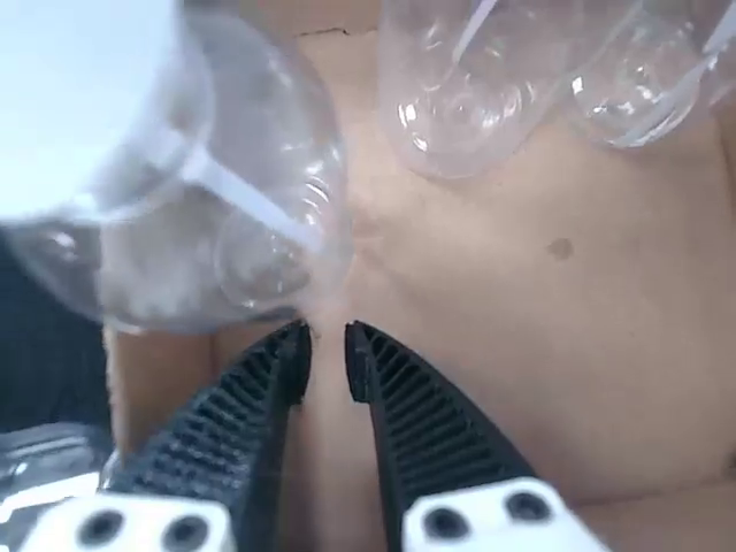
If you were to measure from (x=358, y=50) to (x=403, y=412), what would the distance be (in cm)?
10.3

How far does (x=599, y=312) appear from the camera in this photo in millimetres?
143

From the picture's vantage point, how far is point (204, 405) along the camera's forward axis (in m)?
0.099

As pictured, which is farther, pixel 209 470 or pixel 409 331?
pixel 409 331

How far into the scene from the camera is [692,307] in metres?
0.142

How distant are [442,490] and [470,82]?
4.28 inches

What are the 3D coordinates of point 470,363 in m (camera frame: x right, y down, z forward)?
(0.026, 0.024, 0.142)

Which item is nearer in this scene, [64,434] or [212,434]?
[212,434]

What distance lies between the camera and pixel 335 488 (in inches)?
5.56

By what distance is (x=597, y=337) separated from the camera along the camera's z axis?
142mm

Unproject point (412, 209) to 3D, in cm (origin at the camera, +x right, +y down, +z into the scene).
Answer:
(1.0, -1.9, 14.5)

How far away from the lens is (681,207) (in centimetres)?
14.3

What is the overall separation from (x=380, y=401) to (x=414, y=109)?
0.084 meters

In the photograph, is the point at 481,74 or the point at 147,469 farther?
the point at 481,74

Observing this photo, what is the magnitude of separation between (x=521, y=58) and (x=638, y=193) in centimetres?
5.0

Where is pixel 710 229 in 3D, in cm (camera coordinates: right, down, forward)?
(9.1, -1.3, 14.3)

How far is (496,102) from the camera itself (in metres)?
0.145

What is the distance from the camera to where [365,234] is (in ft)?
0.476

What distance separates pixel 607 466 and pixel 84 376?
5.60 inches

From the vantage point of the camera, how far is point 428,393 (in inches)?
4.18

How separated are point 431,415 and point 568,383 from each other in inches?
2.32
